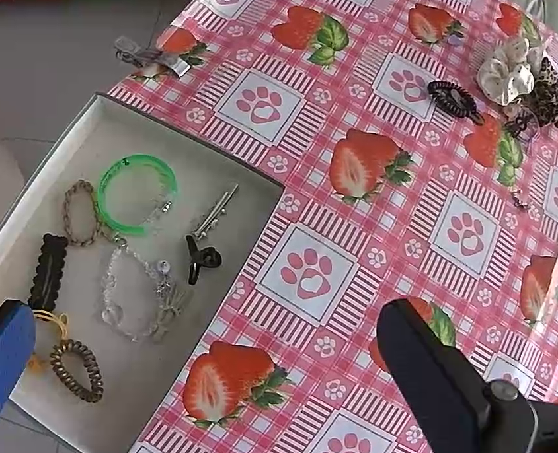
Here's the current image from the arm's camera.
From the viewpoint of this photo, the point at [276, 23] is 17.2 inches away.
From the viewpoint of this photo, the point at [144, 220] is 13.9 inches away.
From the viewpoint of this photo, the point at [2, 141] is 35.7 inches away.
From the viewpoint of this photo, the point at [457, 120] is 16.9 inches away.
From the viewpoint of this photo, the point at [369, 205] is 15.3 inches away.
From the viewpoint of this photo, the point at [81, 87] is 38.0 inches away.
The camera sees the point at [381, 451] at a depth of 13.1 inches.
The actual distance between the point at [381, 451] and the point at [2, 141] is close to 43.9 inches.
